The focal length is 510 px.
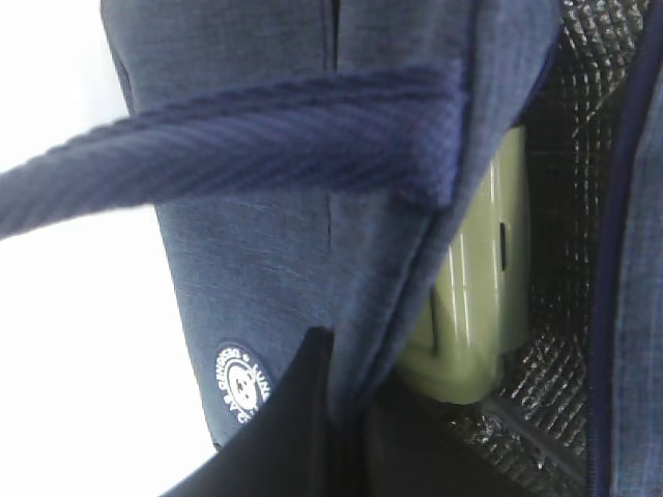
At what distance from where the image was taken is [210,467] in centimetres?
6.8

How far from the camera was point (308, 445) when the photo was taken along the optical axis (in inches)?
2.86

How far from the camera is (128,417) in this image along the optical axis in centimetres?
25.5

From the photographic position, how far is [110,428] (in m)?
0.252

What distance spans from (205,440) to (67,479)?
6.6 cm

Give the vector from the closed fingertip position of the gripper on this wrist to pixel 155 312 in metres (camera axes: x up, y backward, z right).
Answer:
(-0.004, -0.131, -0.089)

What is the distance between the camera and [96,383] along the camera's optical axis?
0.246 meters

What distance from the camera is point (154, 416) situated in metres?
0.260

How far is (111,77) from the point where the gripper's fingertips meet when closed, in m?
0.178

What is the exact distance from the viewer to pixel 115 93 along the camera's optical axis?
0.749ft

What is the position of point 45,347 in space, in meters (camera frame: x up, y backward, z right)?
(-0.053, -0.234, -0.131)

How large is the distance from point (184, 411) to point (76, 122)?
151 millimetres

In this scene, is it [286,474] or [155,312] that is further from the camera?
[155,312]

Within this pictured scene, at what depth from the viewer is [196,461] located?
274mm

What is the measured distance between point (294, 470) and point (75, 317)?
205 millimetres

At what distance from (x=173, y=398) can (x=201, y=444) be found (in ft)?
0.106

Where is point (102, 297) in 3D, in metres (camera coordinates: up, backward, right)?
(-0.031, -0.240, -0.108)

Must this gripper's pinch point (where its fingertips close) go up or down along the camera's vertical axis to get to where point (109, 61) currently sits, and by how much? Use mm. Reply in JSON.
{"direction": "up", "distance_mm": 109}

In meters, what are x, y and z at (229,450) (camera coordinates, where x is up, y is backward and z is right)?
(-0.031, -0.072, -0.014)

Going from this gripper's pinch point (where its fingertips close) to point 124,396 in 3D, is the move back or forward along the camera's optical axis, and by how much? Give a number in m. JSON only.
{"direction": "forward", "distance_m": 0.133}

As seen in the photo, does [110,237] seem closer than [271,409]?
No

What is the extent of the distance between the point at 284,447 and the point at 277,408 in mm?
12

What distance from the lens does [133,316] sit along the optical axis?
0.812ft

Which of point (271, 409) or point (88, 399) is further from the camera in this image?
point (88, 399)

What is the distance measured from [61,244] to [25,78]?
0.072 metres
